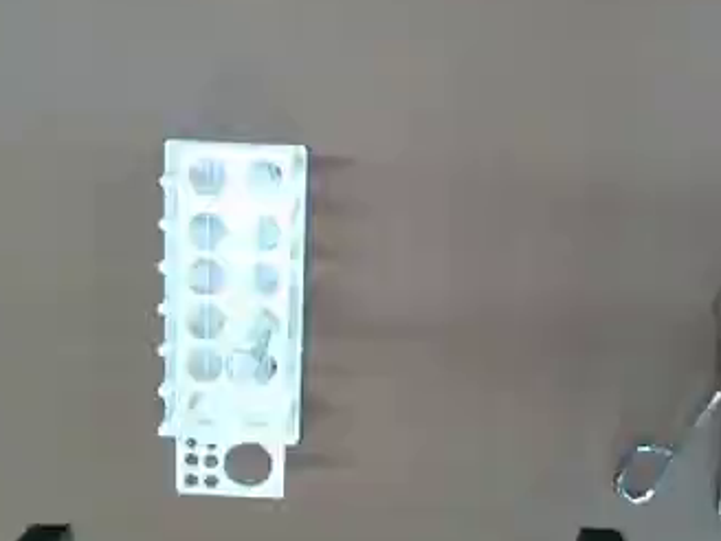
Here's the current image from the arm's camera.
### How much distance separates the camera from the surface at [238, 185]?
51.5 cm

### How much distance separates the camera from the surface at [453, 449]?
64.1 cm

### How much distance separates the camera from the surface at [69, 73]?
60.0 cm

